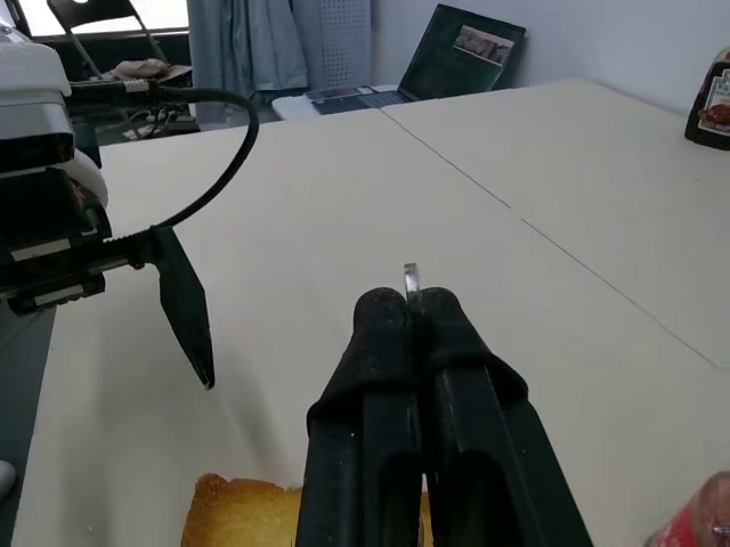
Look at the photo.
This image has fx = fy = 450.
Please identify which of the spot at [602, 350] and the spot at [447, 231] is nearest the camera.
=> the spot at [602, 350]
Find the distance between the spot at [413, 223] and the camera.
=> 414 millimeters
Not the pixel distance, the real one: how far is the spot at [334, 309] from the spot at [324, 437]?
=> 259 millimeters
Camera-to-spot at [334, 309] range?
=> 323 millimeters
